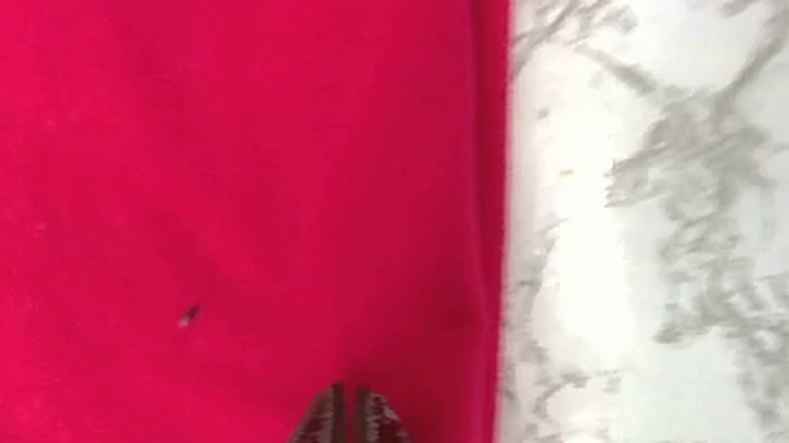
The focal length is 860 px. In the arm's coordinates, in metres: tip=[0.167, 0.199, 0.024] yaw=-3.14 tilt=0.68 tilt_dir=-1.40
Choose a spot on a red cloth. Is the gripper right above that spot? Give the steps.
Red cloth: at (53, 60)
Where the gripper would land: (358, 393)
Gap right in the image ≈ -0.052 m
Gap up in the image ≈ 0.060 m
Image right, in the arm's axes = (cos(yaw), sin(yaw)) = (cos(-3.14), sin(-3.14)) = (-1.000, -0.002)
Image up, in the arm's axes = (-sin(yaw), cos(yaw)) = (0.002, -1.000)
Move = gap right * image right + gap up * image up = -0.052 * (-1.000, -0.002) + 0.060 * (0.002, -1.000) = (0.052, -0.060) m
Target = tip + move = (0.167, 0.199) + (0.052, -0.060) = (0.219, 0.139) m
Distance to move = sqrt(0.052^2 + (-0.060)^2) = 0.079 m
Lined up (within 0.02 m)? 0.079 >= 0.02, so no
